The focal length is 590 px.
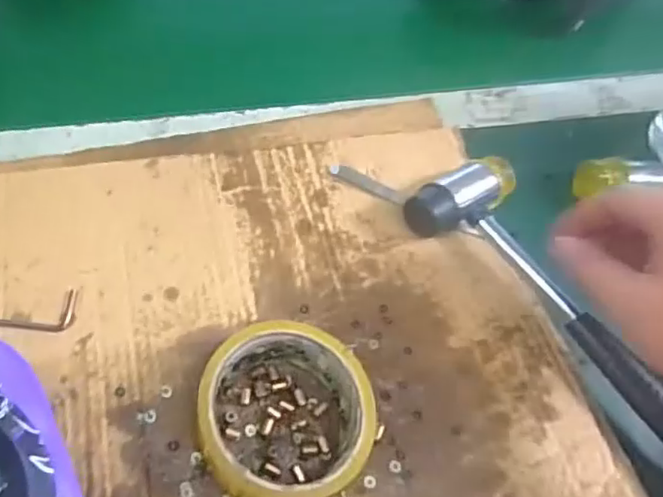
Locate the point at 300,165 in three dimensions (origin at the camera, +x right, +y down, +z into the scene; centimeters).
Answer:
(-2.5, -6.2, 43.2)

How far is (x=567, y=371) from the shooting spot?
40.0 centimetres

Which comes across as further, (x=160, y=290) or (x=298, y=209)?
(x=298, y=209)

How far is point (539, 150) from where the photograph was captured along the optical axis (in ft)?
1.693

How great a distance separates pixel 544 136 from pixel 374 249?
0.193 metres

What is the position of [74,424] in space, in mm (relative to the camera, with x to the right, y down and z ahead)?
(-146, 100, 318)

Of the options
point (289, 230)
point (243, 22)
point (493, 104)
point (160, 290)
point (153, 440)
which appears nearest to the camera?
point (153, 440)

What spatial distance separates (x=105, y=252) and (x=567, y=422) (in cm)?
29.5

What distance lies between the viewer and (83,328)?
341 mm

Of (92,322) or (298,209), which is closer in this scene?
(92,322)

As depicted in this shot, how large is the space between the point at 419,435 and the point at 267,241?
14.7 centimetres

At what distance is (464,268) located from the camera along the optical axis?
0.422 m

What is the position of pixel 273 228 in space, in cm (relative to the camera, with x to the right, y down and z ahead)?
(-4.1, -1.4, 39.9)

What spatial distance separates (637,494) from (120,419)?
288mm

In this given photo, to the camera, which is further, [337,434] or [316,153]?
[316,153]

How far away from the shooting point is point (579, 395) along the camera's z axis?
15.48 inches

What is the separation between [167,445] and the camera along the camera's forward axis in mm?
327

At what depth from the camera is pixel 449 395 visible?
376 mm

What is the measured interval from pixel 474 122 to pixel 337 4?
0.252 meters

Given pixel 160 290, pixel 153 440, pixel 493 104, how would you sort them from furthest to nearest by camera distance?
pixel 493 104, pixel 160 290, pixel 153 440

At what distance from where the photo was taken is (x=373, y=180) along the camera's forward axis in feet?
1.435

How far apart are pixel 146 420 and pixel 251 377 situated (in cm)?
6.5

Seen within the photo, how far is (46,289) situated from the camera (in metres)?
0.343
